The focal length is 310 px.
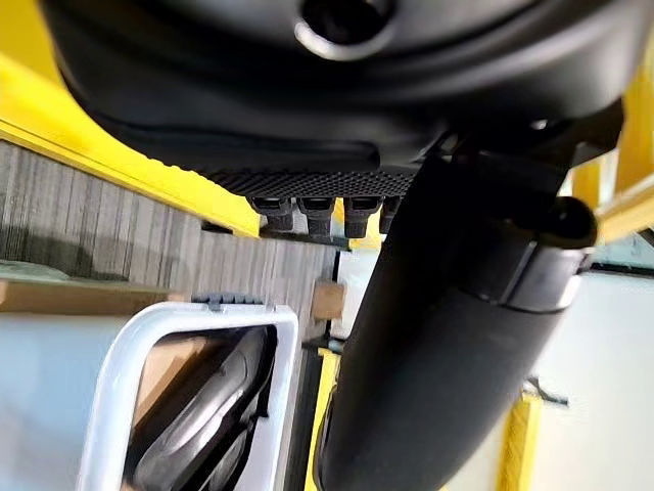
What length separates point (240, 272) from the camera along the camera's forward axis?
1.201 metres

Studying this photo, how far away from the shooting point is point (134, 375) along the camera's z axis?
297mm

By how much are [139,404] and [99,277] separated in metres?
0.454

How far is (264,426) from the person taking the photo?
2.100 ft

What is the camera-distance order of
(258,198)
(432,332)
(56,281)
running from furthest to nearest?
(56,281)
(258,198)
(432,332)

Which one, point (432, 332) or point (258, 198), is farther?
point (258, 198)

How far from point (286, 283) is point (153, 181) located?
1.057 meters

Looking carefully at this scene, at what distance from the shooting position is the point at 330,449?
93 millimetres

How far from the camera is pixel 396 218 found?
2.62 inches

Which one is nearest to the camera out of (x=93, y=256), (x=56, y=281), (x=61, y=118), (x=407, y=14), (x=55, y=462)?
(x=407, y=14)

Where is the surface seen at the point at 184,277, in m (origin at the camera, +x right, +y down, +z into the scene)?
(-0.474, 0.050, 0.932)

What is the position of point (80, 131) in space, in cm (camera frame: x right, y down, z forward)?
(-37.1, -18.5, 43.4)

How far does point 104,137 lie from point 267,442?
62.1cm

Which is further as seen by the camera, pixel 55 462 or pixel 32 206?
pixel 32 206

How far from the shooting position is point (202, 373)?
17.37 inches

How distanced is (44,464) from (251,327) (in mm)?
280

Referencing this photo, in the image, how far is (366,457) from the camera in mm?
83

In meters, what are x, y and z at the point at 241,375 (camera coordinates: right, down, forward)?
(-0.163, 0.186, 0.505)

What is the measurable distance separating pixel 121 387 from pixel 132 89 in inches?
13.14

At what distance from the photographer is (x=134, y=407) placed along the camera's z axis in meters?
0.296

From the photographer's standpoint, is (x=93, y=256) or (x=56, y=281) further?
(x=93, y=256)

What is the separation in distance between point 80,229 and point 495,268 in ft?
2.695

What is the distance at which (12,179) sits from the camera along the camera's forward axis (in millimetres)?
523
